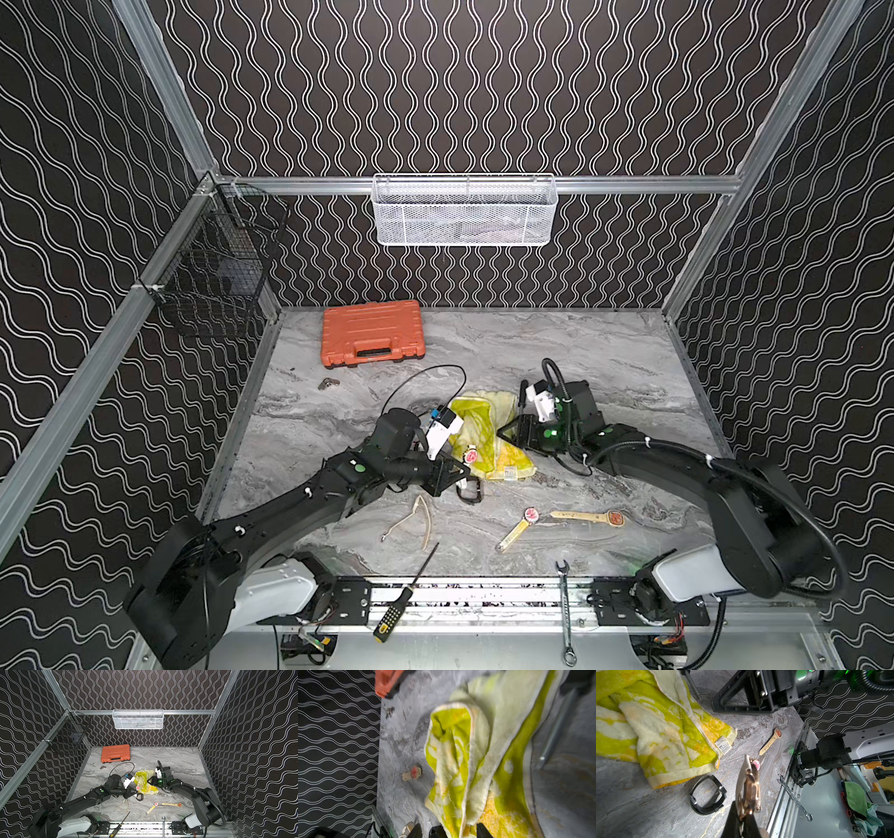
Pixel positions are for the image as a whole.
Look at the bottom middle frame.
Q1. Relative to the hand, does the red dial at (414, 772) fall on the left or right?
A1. Left

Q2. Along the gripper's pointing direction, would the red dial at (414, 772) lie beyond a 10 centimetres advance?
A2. Yes

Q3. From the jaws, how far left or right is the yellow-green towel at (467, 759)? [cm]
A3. Right: 2.3 centimetres

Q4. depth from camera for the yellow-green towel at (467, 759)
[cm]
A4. ~15.3 centimetres

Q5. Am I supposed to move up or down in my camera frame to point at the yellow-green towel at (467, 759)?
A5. Up

